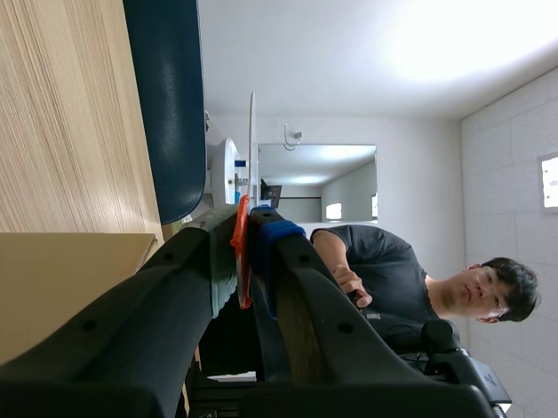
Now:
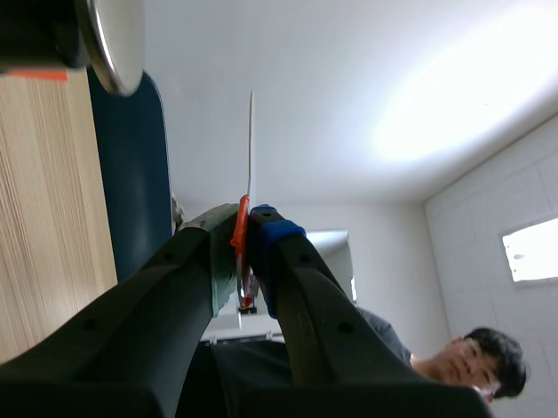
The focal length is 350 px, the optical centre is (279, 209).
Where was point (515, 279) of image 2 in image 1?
[546, 205]
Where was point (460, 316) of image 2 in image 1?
[480, 238]
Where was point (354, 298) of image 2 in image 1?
[375, 215]
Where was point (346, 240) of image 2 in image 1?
[373, 156]
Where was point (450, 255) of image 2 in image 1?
[481, 177]
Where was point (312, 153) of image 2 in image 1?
[347, 59]
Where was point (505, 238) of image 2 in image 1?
[544, 162]
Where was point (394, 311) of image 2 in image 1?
[413, 230]
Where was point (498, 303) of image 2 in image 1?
[522, 228]
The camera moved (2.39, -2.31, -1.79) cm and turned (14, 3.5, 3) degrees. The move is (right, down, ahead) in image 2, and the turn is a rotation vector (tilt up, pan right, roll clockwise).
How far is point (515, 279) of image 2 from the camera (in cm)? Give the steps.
In image 1: (546, 205)
Lens distortion: small
Corrected for the turn = (546, 205) rotated by (-14, -3.5, -3) degrees = (521, 277)
Shift in x = 521 − 515 = 6 px, too small to triangulate
Estimated depth ≈ 204.2 cm
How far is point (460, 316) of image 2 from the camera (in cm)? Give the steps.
In image 1: (480, 238)
Lens distortion: small
Corrected for the turn = (480, 238) rotated by (-14, -3.5, -3) degrees = (465, 315)
Shift in x = 465 − 460 = 5 px, too small to triangulate
Estimated depth ≈ 255.8 cm
